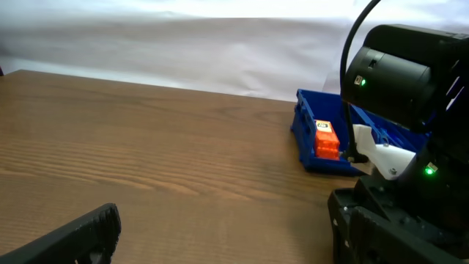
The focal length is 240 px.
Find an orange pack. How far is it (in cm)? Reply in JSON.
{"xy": [326, 140], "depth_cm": 39.4}
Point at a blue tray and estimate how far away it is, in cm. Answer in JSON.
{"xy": [318, 105], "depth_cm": 48.4}
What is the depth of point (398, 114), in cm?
16.3
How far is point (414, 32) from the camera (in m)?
0.155
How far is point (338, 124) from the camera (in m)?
0.474
